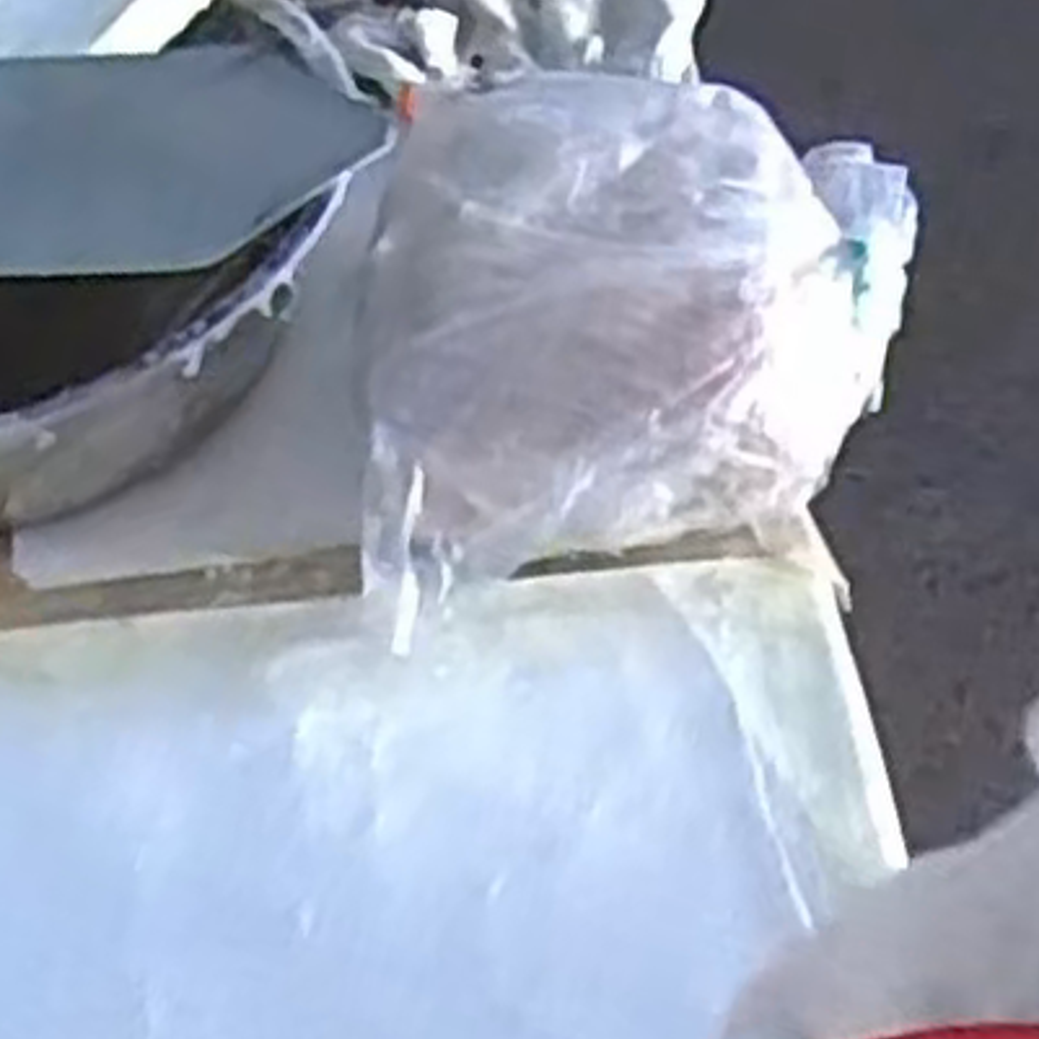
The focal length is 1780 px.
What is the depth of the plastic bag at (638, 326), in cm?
49.6
